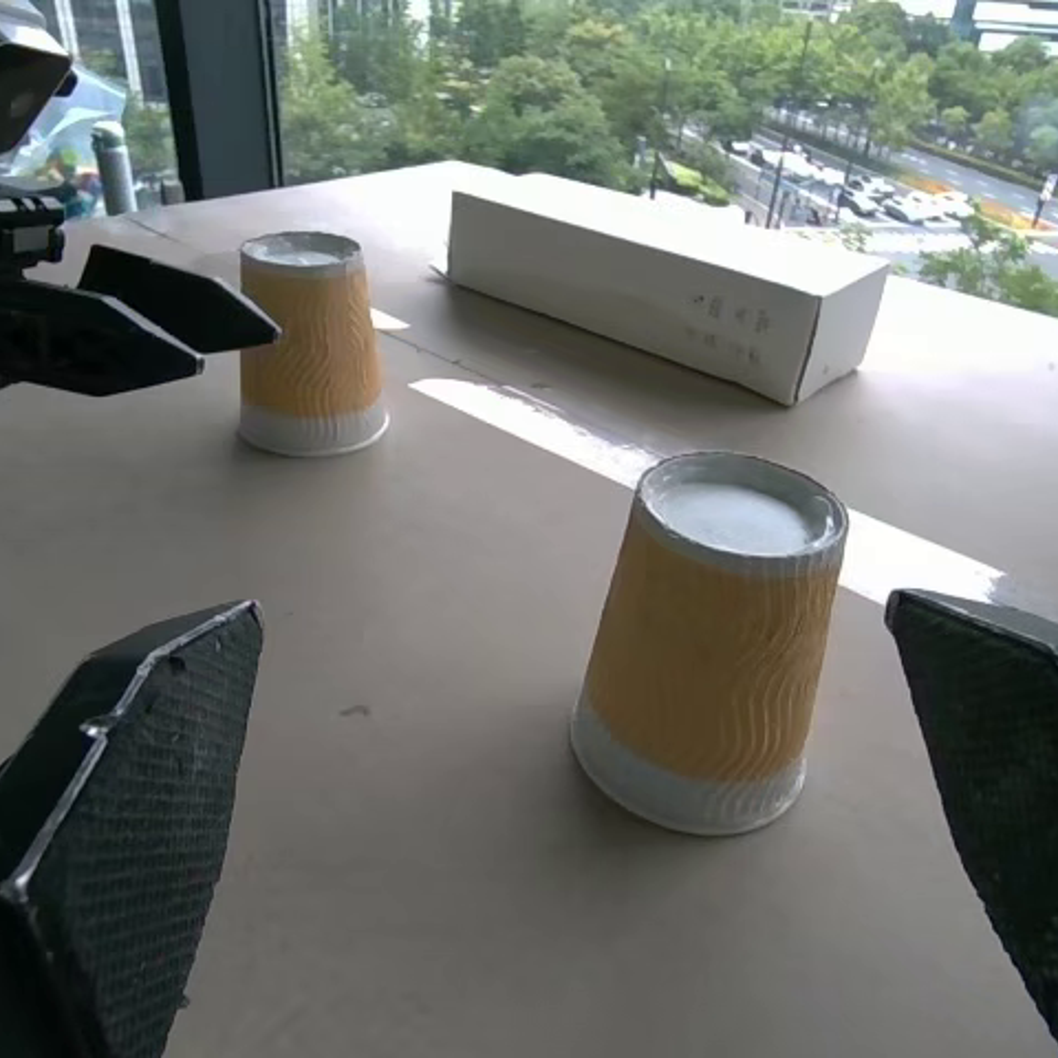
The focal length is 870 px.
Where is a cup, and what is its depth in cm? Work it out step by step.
Position in the image: (693, 715)
Opposite edges: (668, 827), (760, 459)
Size in the image = √((760 - 668)² + (827 - 459)²) = 379 px
Physical size ≈ 10.3 cm
Distance = focal length × physical size / size in the image = 870 × 10.3 / 379 = 23.6 cm
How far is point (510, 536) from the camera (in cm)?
34.7
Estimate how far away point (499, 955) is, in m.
0.205
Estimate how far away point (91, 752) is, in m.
0.065
